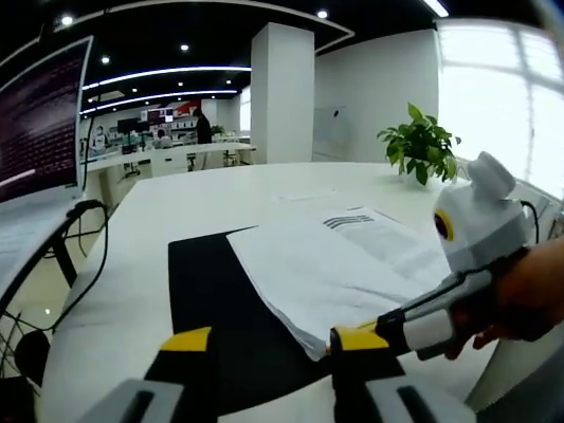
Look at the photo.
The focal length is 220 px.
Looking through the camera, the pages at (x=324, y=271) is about 30.4 centimeters away.
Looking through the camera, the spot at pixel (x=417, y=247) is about 35.4 centimeters away.
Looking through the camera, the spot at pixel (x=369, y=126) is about 291.2 centimeters away.
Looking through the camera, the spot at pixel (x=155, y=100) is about 542.6 centimeters away.
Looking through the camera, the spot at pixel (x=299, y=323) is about 21.7 centimeters away.
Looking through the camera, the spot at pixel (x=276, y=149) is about 294.7 centimeters away.
